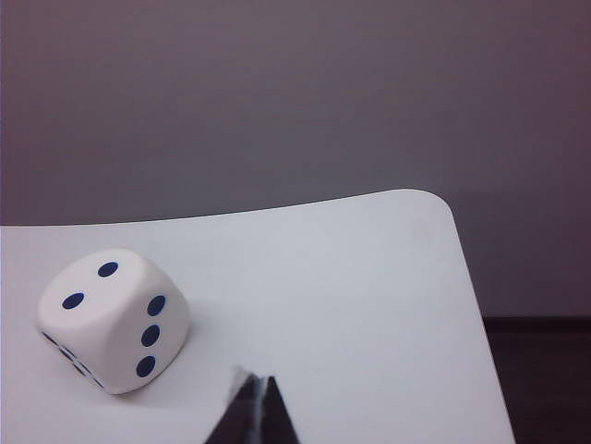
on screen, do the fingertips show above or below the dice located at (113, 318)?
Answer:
Below
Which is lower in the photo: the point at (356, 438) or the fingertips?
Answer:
The point at (356, 438)
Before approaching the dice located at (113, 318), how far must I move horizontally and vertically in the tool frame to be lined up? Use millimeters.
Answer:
123 mm to the left, then 126 mm down
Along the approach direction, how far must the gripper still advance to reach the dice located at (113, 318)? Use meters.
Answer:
Approx. 0.146 m
